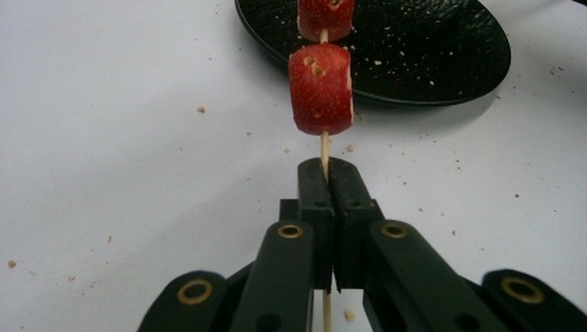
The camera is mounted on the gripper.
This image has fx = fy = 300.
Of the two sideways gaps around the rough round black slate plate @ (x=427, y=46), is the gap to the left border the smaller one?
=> no
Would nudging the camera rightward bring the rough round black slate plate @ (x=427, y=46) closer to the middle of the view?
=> yes
